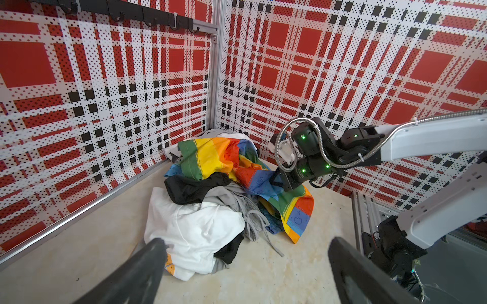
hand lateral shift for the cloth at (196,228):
Left 11.4 centimetres.
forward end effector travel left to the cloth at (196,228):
22.0 centimetres.
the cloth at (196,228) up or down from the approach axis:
Down.
